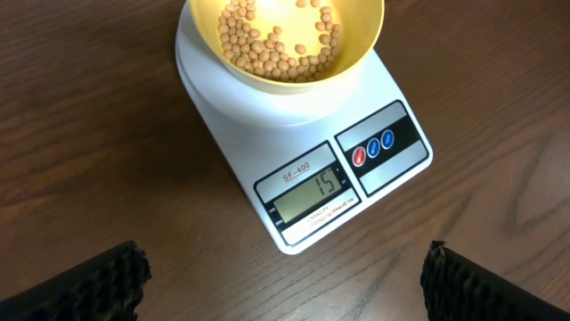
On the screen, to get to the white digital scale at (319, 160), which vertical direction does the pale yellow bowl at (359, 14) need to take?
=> down
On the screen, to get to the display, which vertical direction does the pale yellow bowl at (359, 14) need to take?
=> down
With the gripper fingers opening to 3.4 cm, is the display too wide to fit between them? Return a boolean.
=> false
